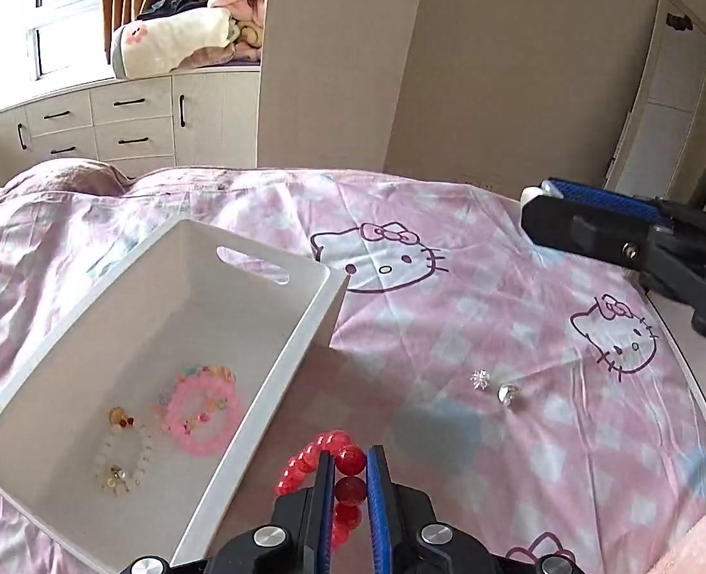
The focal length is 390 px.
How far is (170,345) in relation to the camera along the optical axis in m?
0.361

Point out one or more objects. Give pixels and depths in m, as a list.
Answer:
- white bin (276, 370): 0.253 m
- bedspread (498, 317): 0.448 m

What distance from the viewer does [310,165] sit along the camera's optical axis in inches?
45.49

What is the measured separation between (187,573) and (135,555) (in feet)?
0.787

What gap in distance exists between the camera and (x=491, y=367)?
15.78 inches

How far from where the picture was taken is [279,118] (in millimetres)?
1043

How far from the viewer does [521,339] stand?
1.404ft

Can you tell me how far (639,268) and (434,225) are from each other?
0.473 meters

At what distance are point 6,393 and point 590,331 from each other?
2.056 ft

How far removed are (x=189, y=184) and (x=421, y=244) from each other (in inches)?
14.72

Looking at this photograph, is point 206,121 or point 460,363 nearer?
point 460,363

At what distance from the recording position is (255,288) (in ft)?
1.257

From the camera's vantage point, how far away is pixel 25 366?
7.91 inches

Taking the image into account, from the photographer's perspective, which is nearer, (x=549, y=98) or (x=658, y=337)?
(x=658, y=337)

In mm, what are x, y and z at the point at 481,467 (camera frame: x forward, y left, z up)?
(315, -119, -159)

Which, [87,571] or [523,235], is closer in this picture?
[87,571]

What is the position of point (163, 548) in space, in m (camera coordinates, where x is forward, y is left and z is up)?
(0.219, 0.144, -0.187)

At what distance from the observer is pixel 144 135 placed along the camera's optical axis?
4.321 feet
